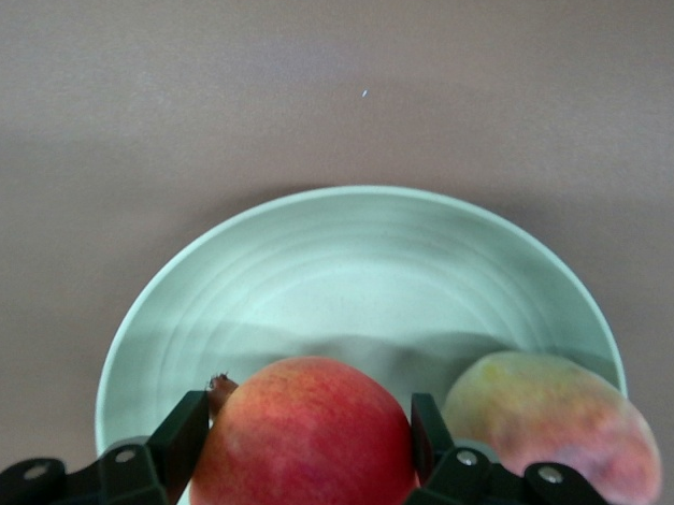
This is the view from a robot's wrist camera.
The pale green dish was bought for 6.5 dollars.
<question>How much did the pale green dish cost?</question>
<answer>The pale green dish cost 6.5 dollars.</answer>
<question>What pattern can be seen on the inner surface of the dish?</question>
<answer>Faint concentric rings</answer>
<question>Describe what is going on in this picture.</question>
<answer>A black two-fingered gripper is positioned around a round red fruit that looks like a pomegranate. Another fruit, mottled yellow-green and pink, sits to its right. Both are in front of or on a pale green round dish on a plain brownish-grey surface.</answer>
<question>What's the camera's distance to the pale green round plate @ (x=348, y=267), in centimetres?</question>
<answer>18.2</answer>
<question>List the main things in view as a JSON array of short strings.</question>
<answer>["red pomegranate-like fruit", "yellow-green and pink fruit", "pale green round dish", "black gripper fingers", "brownish-grey surface"]</answer>
